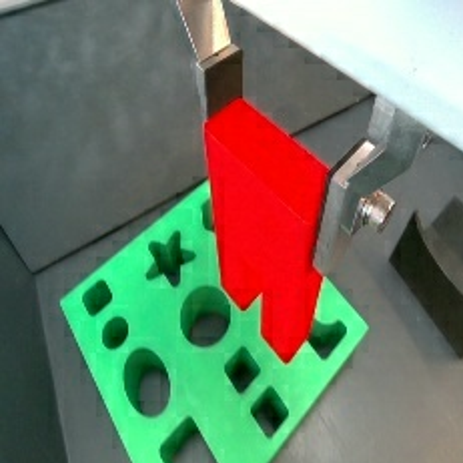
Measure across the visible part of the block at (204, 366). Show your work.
Actual span ≈ 24.0 cm
Endpoints: (93, 275), (290, 436)
Span in pixels = sqrt((290 - 93)^2 + (436 - 275)^2) = 254 px
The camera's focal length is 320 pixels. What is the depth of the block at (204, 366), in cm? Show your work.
Distance from the camera = focal length * actual span / span in pixels = 320 * 24.0 / 254 = 30.2 cm
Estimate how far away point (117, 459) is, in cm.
31.3
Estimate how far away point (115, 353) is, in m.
0.306
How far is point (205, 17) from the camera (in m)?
0.134
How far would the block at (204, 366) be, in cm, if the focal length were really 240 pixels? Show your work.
Distance from the camera = focal length * actual span / span in pixels = 240 * 24.0 / 254 = 22.7 cm
